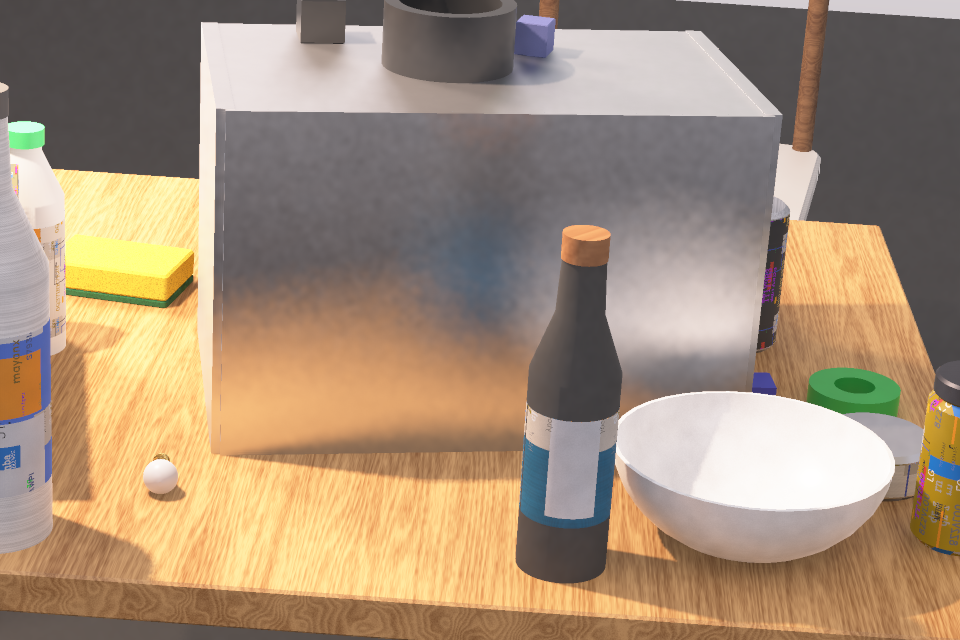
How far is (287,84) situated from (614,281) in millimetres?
271

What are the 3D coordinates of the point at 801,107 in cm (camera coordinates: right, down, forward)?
(45.4, -30.0, 315.7)

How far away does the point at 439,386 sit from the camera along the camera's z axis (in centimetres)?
160.7

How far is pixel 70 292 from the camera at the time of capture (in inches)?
73.63

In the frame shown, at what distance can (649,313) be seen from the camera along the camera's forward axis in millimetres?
1612

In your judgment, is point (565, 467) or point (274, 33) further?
point (274, 33)

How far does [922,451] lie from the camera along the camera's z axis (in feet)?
4.977

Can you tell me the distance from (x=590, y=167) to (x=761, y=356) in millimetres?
342

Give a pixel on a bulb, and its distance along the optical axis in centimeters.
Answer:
[160, 474], 152.4 centimeters

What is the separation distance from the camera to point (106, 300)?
186.7 centimetres

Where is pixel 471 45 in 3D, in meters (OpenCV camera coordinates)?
(-0.006, -0.196, 1.596)

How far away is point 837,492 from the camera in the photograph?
1552 millimetres

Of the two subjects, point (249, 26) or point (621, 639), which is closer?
point (621, 639)

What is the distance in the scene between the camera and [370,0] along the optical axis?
5.805 meters

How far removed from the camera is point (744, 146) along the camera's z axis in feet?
5.168

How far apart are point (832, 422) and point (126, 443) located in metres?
0.504

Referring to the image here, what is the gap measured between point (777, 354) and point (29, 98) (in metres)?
3.241
